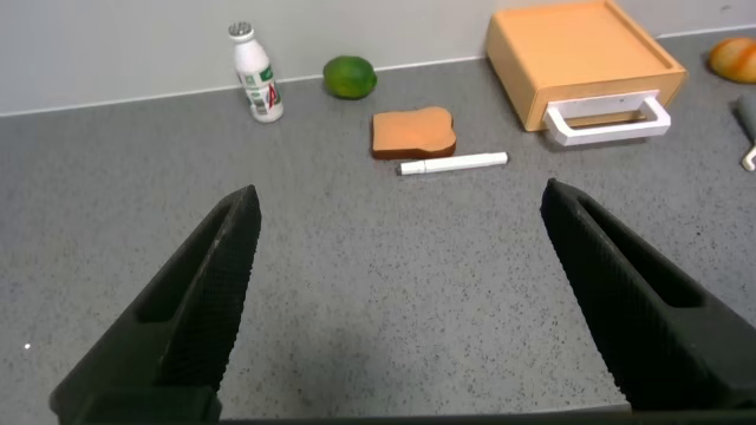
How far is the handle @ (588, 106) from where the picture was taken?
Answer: ~20.0in.
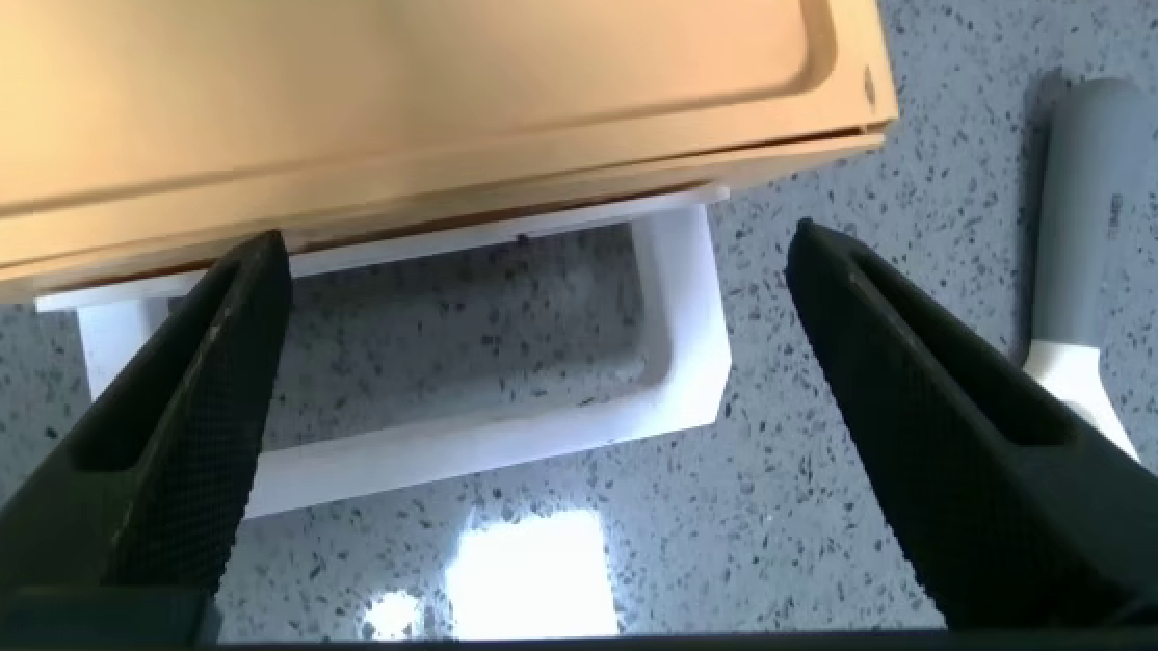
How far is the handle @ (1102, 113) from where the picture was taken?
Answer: ~8.2in.
